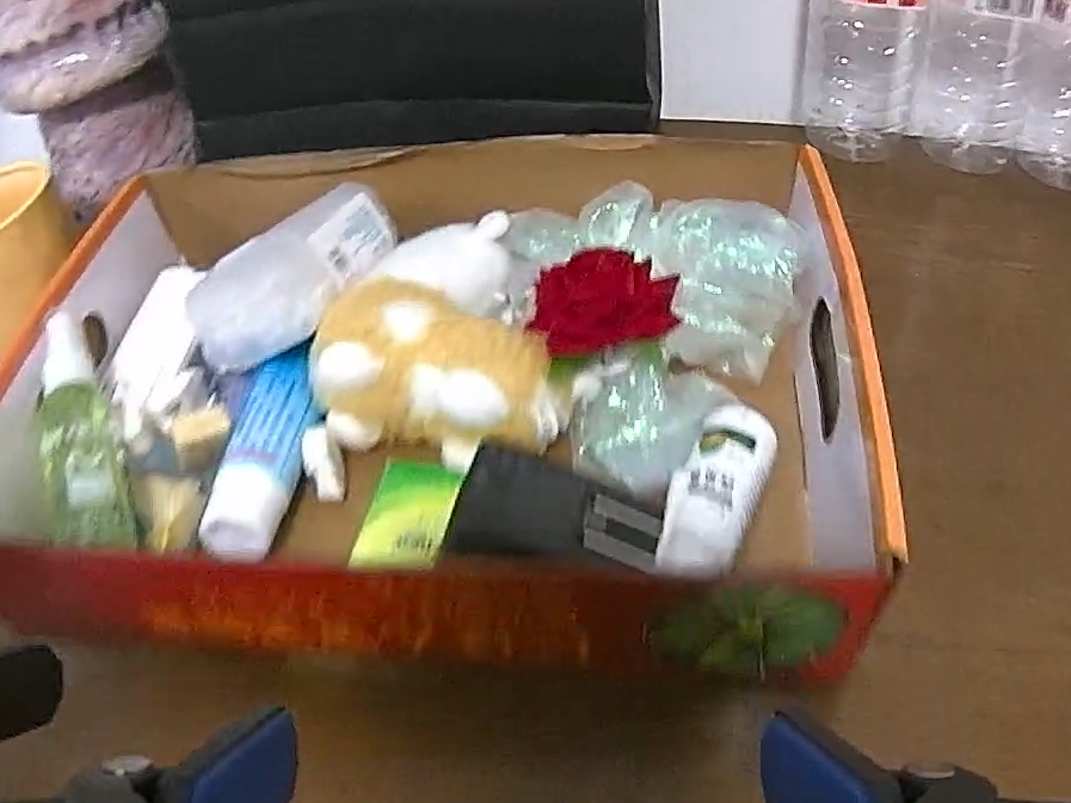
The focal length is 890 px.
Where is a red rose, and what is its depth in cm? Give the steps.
Location: (601, 298)
Edges: (533, 314), (677, 281)
Apparent span = √((677 − 533)² + (314 − 281)²) = 148 px
Actual span ≈ 5.4 cm
Depth = focal length × actual span / apparent span = 890 × 5.4 / 148 = 32.5 cm
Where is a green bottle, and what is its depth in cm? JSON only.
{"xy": [84, 465], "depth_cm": 30.3}
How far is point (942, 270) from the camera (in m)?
0.403
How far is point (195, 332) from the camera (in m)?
0.351
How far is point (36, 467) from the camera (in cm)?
33.1
